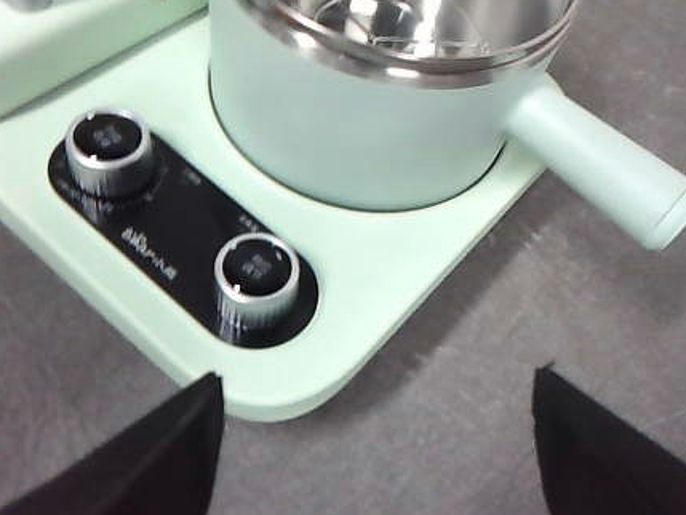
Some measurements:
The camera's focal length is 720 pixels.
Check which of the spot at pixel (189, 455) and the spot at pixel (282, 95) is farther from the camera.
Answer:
The spot at pixel (282, 95).
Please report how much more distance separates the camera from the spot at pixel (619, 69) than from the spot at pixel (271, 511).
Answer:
18.7 centimetres.
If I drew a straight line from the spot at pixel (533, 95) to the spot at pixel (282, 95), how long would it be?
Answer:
10.4 centimetres.
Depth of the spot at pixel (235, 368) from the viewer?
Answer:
28.1 centimetres.
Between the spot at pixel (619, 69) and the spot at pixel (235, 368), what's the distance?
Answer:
36.4 centimetres.
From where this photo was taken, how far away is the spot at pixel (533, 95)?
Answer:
29.4 centimetres.
